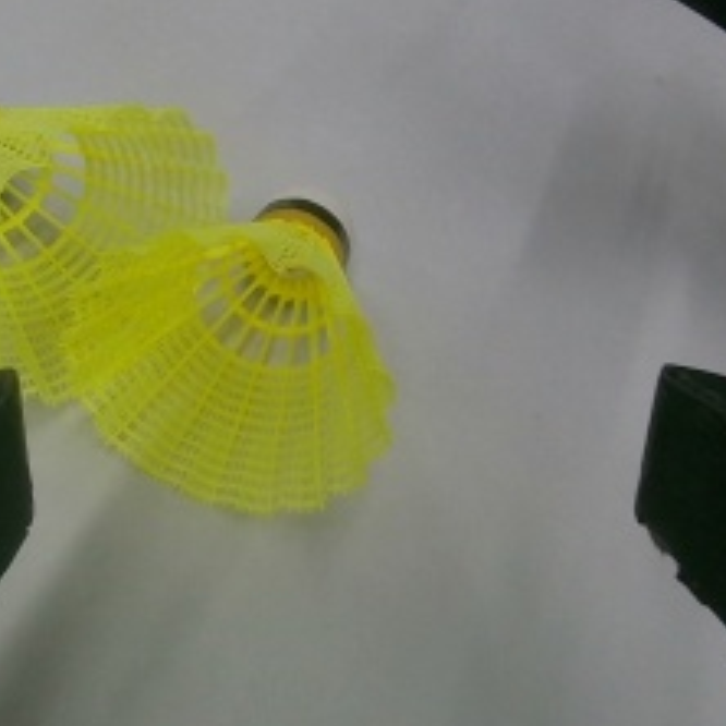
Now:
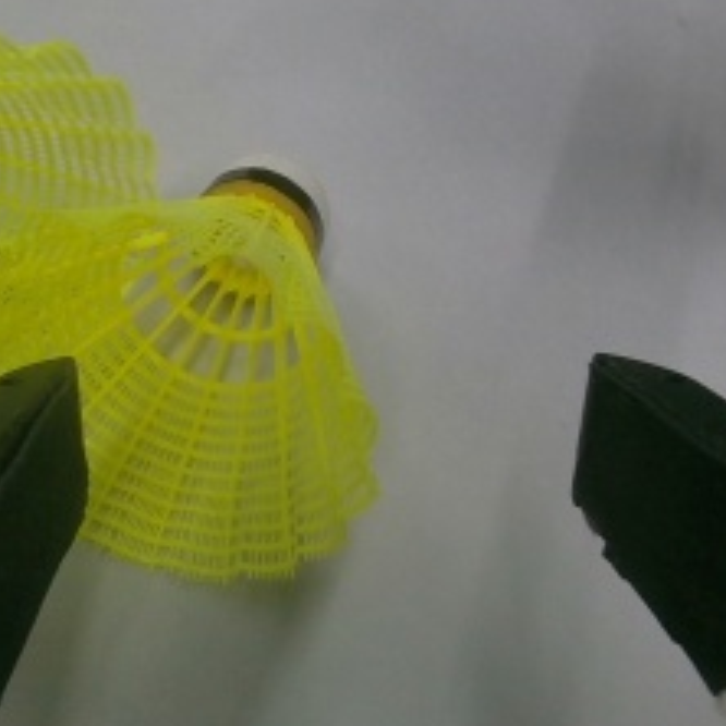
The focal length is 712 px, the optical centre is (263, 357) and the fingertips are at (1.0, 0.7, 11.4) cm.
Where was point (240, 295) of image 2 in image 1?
[282, 299]
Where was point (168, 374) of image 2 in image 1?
[225, 358]
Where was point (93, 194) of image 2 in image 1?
[173, 214]
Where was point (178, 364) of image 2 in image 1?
[232, 350]
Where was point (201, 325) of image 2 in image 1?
[250, 321]
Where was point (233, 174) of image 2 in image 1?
[281, 203]
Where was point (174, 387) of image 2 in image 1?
[229, 368]
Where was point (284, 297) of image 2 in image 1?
[318, 301]
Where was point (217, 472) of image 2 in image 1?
[263, 434]
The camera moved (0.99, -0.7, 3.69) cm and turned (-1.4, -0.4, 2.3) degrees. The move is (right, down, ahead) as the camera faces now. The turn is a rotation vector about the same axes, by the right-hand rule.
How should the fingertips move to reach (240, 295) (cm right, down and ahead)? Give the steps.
In image 1: (282, 299)
Lens distortion: small
With the camera's turn undone = (282, 299) rotated by (1.4, 0.4, -2.3) degrees = (284, 281)
Parallax in x = 284 − 240 = 44 px
Pixels from centre = 284 − 263 = 21 px
Depth = (focal length × move right − pixels from centre × move ahead) ÷ parallax = (712 × 0.99 − 21 × 3.69) ÷ 44 = (704.88 − 77.49) ÷ 44 = 627.39 ÷ 44 = 14.3 cm
Right of the camera = (x − centre x) × depth ÷ focal length = (240 − 263) × 14.3 ÷ 712 = -0.5 cm
Down from the camera = (y − centre y) × depth ÷ focal length = (295 − 357) × 14.3 ÷ 712 = -1.2 cm
From the fingertips = (right, down, depth) − fingertips = (-0.5, -1.2, 14.3) − (1.0, 0.7, 11.4) = (-1.5, -1.9, 2.9) cm
Would closing now pinch that exact spot? no
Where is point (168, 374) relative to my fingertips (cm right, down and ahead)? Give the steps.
In image 1: (225, 358)
Lens distortion: small
With the camera's turn undone = (225, 358) rotated by (1.4, 0.4, -2.3) degrees = (230, 342)
Parallax in x = 230 − 168 = 62 px
Pixels from centre = 230 − 263 = -33 px
Depth = (focal length × move right − pixels from centre × move ahead) ÷ parallax = (712 × 0.99 − (-33) × 3.69) ÷ 62 = (704.88 − (-121.77)) ÷ 62 = 826.65 ÷ 62 = 13.3 cm
Right of the camera = (x − centre x) × depth ÷ focal length = (168 − 263) × 13.3 ÷ 712 = -1.8 cm
Down from the camera = (y − centre y) × depth ÷ focal length = (374 − 357) × 13.3 ÷ 712 = 0.3 cm
From the fingertips = (right, down, depth) − fingertips = (-1.8, 0.3, 13.3) − (1.0, 0.7, 11.4) = (-2.8, -0.4, 1.9) cm
Would closing now pinch that exact spot? no
